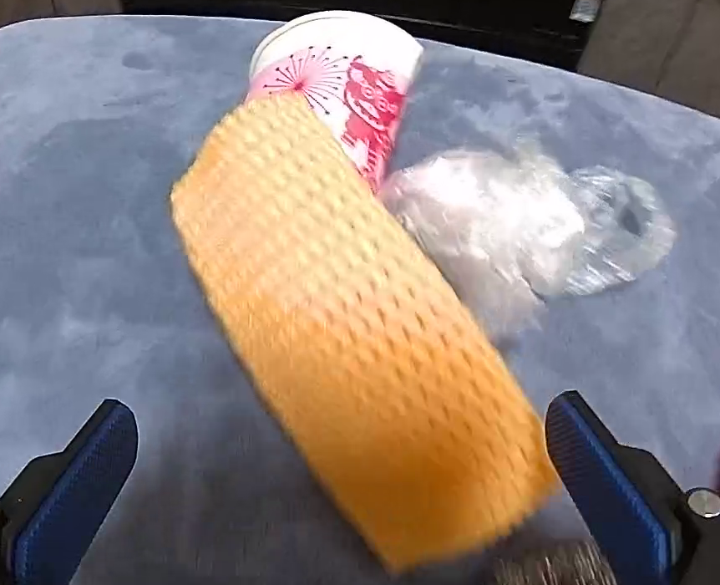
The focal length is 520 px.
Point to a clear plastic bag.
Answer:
(501, 224)

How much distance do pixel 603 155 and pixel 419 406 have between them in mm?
196

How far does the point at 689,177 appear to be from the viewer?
249 millimetres

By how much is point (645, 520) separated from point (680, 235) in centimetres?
20.6

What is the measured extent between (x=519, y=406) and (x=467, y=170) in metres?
0.08

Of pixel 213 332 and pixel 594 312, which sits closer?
pixel 213 332

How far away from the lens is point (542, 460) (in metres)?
0.12

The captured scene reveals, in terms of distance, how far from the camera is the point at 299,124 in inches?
5.40

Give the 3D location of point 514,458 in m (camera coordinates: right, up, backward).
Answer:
(0.040, -0.043, -0.123)

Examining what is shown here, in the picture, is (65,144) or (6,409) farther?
(65,144)

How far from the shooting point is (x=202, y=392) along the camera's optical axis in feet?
0.55

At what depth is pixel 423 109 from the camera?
248mm

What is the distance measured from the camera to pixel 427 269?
132 mm

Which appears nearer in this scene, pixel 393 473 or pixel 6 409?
pixel 393 473

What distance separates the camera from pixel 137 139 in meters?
0.22

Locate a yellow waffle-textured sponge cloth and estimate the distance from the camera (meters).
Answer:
(342, 325), 0.128 meters

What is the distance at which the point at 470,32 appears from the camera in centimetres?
54.7

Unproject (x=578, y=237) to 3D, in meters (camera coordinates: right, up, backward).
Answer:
(0.080, 0.019, -0.175)

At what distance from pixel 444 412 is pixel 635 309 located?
0.13m

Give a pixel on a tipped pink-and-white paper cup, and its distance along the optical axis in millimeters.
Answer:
[342, 84], 166 millimeters
